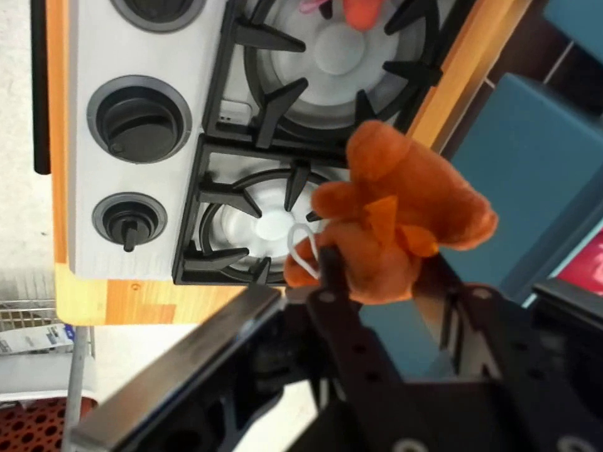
1. Camera-wise, the surface at (150, 415) or the fuzzy orange-brown plush toy seen at (409, 182), which is closer?
the surface at (150, 415)
2. Which object has the greater depth, the surface at (100, 241) or the surface at (34, 375)?
the surface at (34, 375)
3. Depth estimate for the surface at (134, 294), please. Measure in cm. A rough figure will do.
42 centimetres
4. Who's farther from the camera here, the surface at (568, 222) or the surface at (427, 225)?
the surface at (568, 222)
